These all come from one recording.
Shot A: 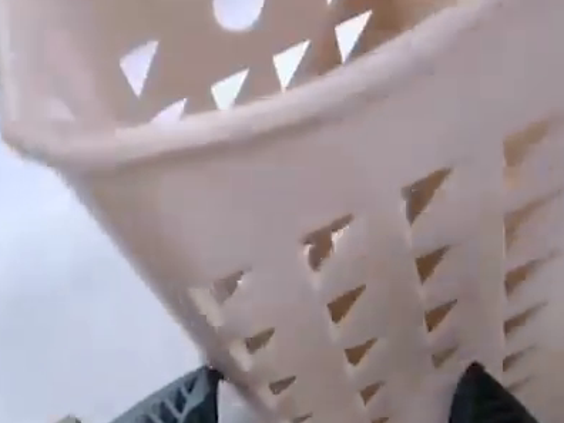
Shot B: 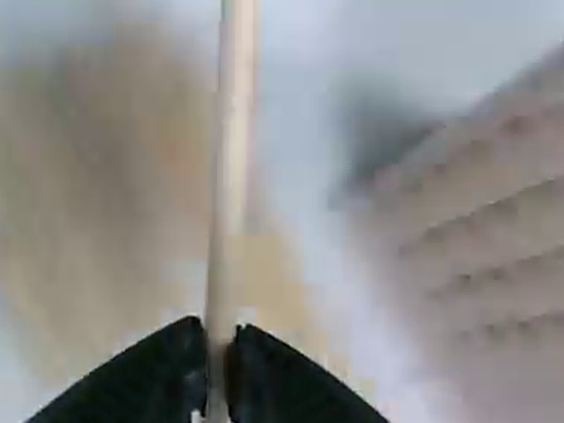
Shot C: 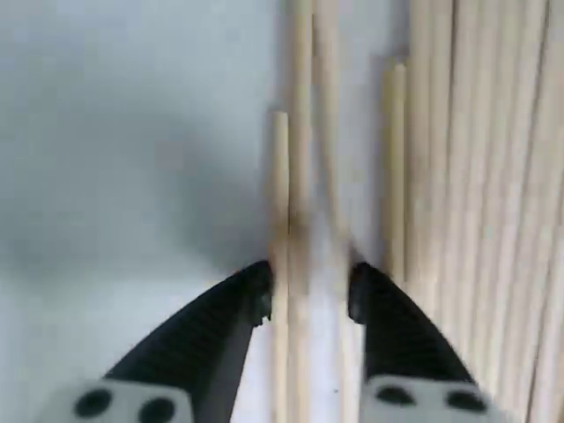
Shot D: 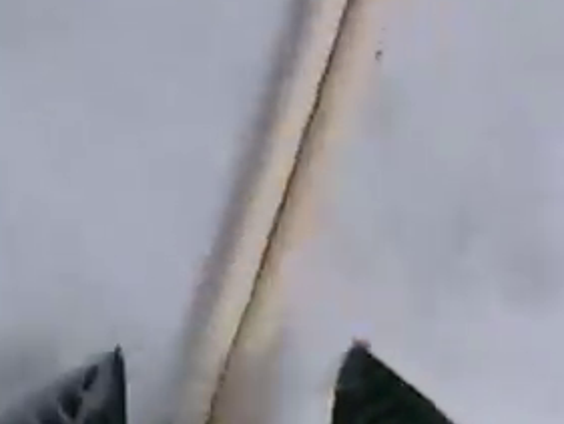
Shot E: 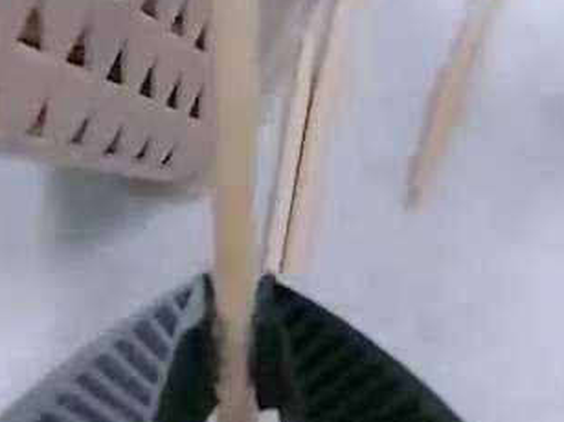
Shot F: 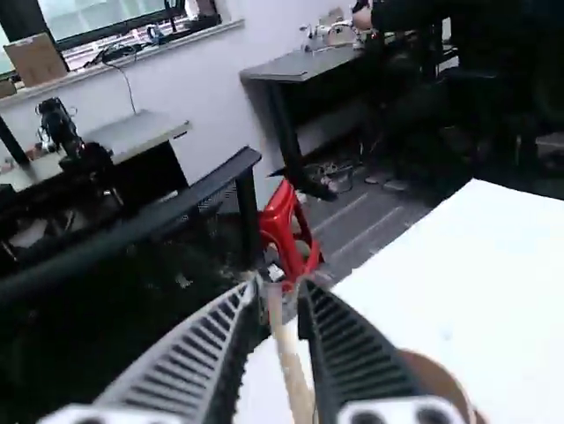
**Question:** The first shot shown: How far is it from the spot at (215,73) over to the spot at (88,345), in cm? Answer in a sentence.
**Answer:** Between the spot at (215,73) and the spot at (88,345), the distance is 13cm.

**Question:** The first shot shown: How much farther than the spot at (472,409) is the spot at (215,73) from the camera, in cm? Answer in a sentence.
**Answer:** The distance from the camera to the spot at (215,73) minus the distance to the spot at (472,409) comes out to 6cm.

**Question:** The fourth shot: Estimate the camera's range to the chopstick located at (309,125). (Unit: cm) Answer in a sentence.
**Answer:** The camera depth at the chopstick located at (309,125) is 15cm.

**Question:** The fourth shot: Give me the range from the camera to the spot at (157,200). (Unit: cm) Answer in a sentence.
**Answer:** From the lens, the spot at (157,200) is about 15cm away.

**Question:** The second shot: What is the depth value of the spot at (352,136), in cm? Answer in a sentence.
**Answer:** The camera is separated from the spot at (352,136) by 25cm.

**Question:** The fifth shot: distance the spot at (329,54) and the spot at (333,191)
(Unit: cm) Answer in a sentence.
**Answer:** distance from the spot at (329,54) to the spot at (333,191) is roughly 4cm

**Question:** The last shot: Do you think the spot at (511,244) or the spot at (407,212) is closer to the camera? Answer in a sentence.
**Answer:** In the comparison between the spot at (511,244) and the spot at (407,212), the closer to the camera is the spot at (511,244).

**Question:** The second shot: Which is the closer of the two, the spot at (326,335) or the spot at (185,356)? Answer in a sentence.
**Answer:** Between the spot at (326,335) and the spot at (185,356), the one that comes first in depth is the spot at (185,356).

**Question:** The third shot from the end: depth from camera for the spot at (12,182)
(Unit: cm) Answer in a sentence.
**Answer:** The camera depth at the spot at (12,182) is 15cm.

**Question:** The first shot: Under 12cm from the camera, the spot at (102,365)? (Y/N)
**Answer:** N

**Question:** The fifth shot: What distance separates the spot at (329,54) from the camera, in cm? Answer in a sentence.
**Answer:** Measured from the camera, the spot at (329,54) is 25cm away.

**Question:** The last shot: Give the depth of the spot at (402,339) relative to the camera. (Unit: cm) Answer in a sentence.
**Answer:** The distance from the camera to the spot at (402,339) is 45cm.

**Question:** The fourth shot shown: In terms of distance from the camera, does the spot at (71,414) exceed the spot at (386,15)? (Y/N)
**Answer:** N

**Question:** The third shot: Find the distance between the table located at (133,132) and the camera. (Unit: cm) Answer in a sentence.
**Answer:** From the lens, the table located at (133,132) is about 13cm away.

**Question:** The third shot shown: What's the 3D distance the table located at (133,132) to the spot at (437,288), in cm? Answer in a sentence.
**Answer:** The spot at (437,288) lies at a distance from the table located at (133,132) of about 12cm.

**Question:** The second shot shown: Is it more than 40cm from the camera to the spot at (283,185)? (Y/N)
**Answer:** N

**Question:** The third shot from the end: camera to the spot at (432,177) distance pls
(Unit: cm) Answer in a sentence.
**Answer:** The distance between the lens and the spot at (432,177) is 15cm.

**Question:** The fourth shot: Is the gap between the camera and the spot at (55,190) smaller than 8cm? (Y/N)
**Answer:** N

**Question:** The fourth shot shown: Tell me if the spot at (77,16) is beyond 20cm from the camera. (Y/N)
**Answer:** N

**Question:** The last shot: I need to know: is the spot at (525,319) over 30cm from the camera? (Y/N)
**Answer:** Y

